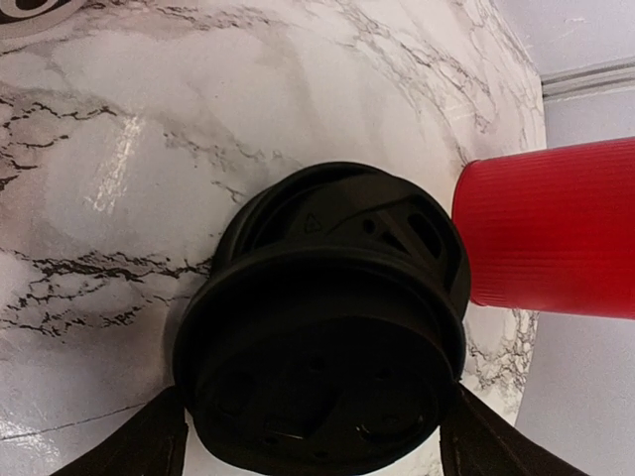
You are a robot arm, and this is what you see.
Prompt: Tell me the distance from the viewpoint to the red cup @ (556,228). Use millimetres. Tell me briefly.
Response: The red cup @ (556,228) has a depth from the camera of 148 millimetres.

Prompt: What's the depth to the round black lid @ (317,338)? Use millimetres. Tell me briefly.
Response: From the lens, the round black lid @ (317,338) is about 73 millimetres away.

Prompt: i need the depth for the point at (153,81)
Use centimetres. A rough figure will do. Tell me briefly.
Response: The point at (153,81) has a depth from the camera of 10 centimetres.

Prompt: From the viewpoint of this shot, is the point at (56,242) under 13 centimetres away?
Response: Yes.

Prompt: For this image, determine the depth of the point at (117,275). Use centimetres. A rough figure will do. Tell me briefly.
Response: Relative to the camera, the point at (117,275) sits at a depth of 9 centimetres.

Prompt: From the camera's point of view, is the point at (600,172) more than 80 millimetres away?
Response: Yes.

